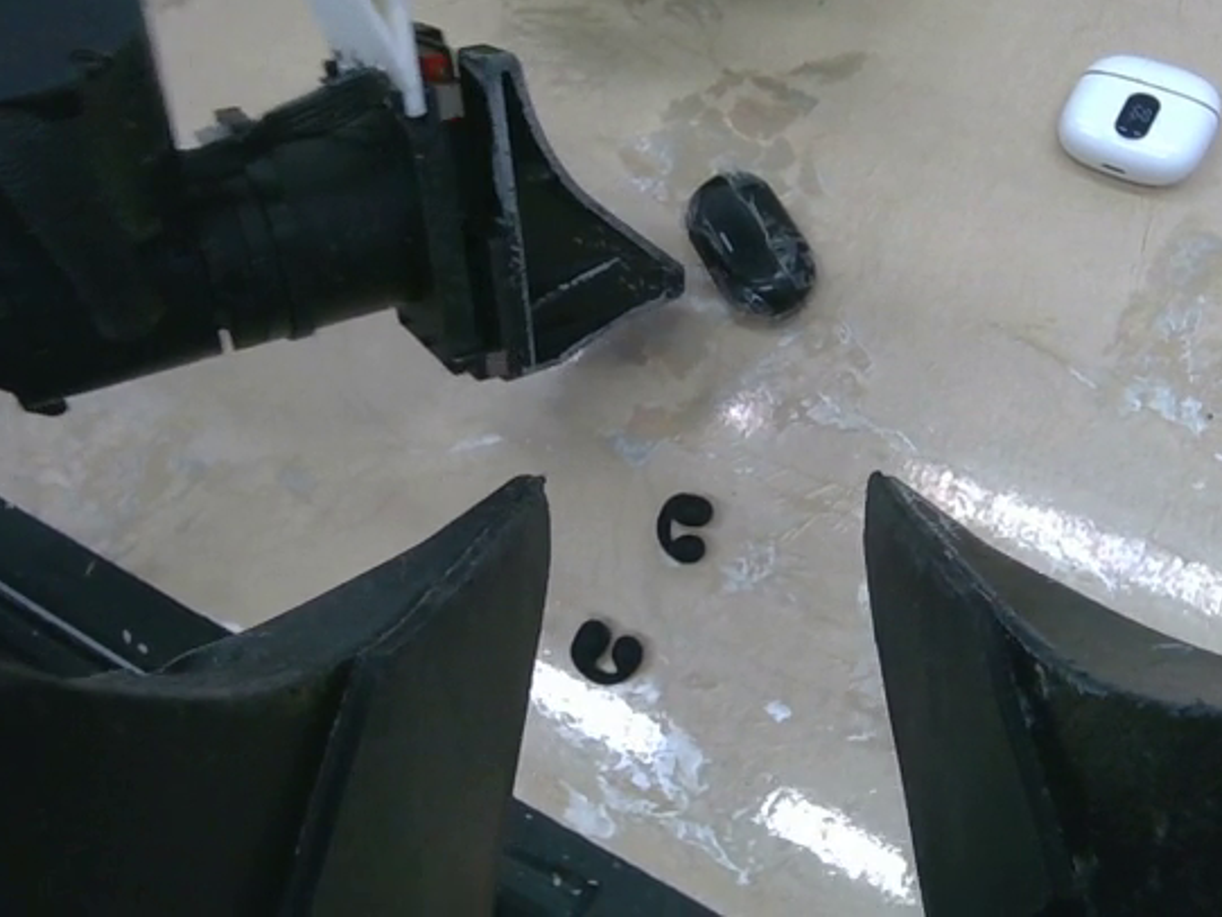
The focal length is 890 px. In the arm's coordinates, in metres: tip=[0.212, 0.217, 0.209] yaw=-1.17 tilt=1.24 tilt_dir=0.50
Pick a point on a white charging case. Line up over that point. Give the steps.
White charging case: at (1139, 116)
Where the gripper would land: (851, 611)
Offset right in the image ≈ 0.119 m
Offset up in the image ≈ 0.172 m
Image right, in the arm's axes = (cos(yaw), sin(yaw)) = (cos(-1.17), sin(-1.17)) = (0.390, -0.921)
Image up, in the arm's axes = (-sin(yaw), cos(yaw)) = (0.921, 0.390)
Move = offset right × image right + offset up × image up = 0.119 × (0.390, -0.921) + 0.172 × (0.921, 0.390) = (0.205, -0.043) m
Goal = tip + move = (0.212, 0.217) + (0.205, -0.043) = (0.417, 0.174) m
Distance to move = √(0.205² + (-0.043)²) = 0.209 m
Already lined up (within 0.02 m)? 0.209 ≥ 0.02, so no
